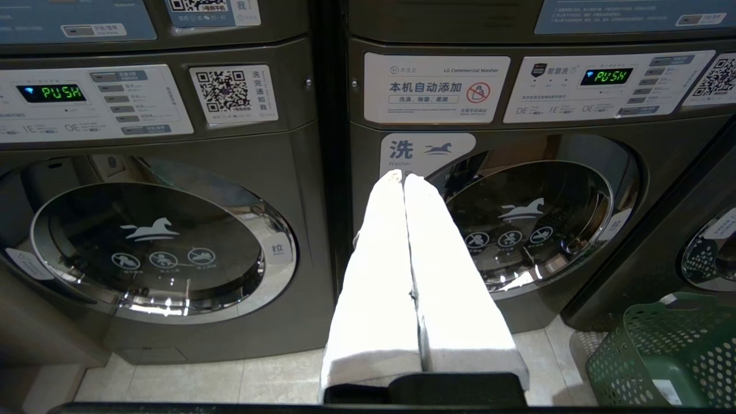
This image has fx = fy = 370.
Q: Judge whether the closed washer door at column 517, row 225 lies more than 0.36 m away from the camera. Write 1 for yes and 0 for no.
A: 1
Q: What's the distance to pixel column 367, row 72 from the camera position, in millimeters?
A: 514 mm
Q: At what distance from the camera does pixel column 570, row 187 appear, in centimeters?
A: 74.1 cm
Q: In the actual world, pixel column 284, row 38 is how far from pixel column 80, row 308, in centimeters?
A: 84.9 cm
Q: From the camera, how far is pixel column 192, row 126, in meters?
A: 0.535 m
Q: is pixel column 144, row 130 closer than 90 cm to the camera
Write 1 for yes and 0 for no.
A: 1
